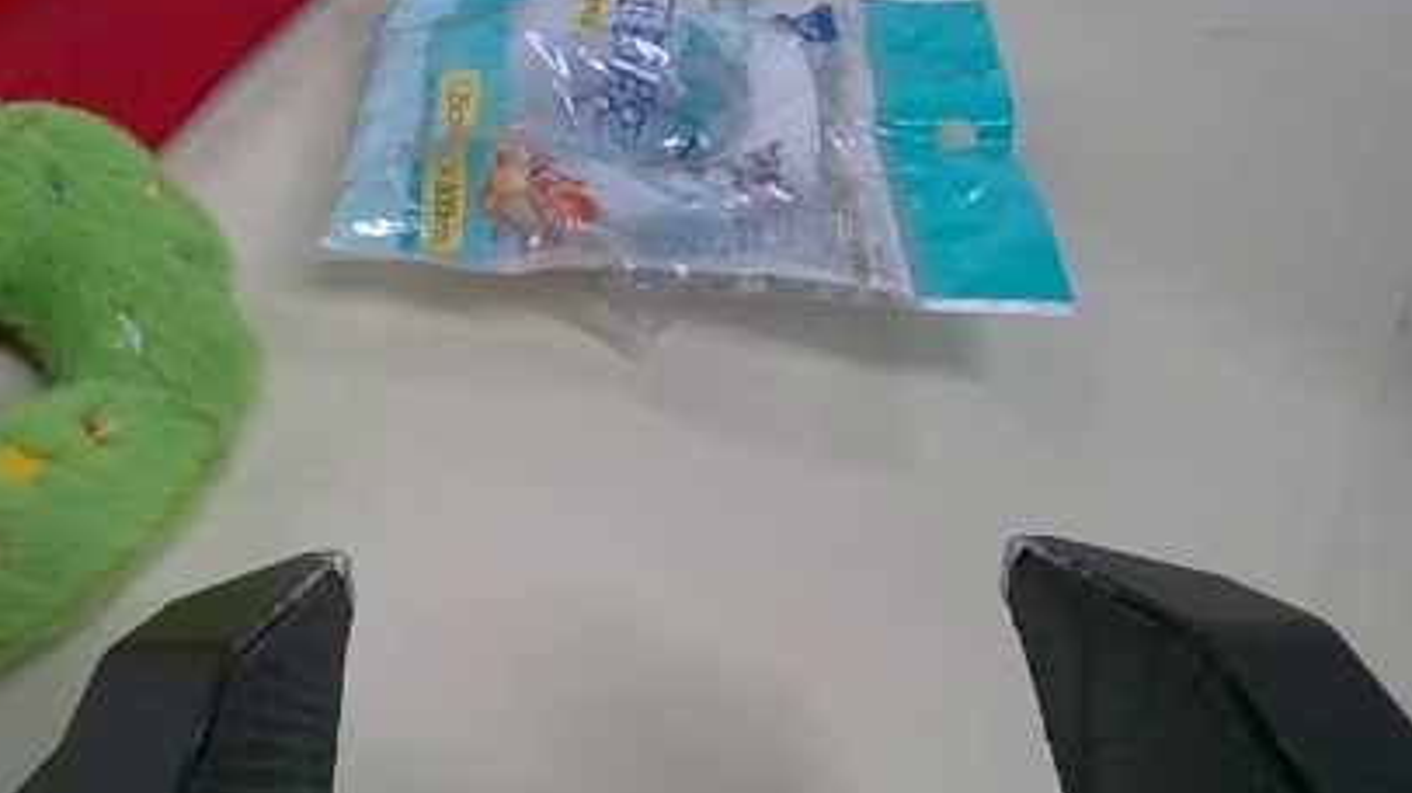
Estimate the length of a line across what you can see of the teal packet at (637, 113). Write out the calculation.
Actual size ~ 8.9 cm
Endpoints: (365, 85), (1009, 152)
Size in the image = sqrt((1009 - 365)**2 + (152 - 85)**2) = 647 px
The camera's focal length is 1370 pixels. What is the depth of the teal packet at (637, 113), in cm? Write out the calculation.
Distance = focal length * actual size / size in the image = 1370 * 8.9 / 647 = 18.8 cm
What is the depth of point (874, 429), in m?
0.171
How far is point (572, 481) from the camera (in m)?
0.159
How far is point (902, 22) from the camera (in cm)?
20.4
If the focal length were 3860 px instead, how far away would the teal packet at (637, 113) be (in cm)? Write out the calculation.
Distance = focal length * actual size / size in the image = 3860 * 8.9 / 647 = 53.1 cm
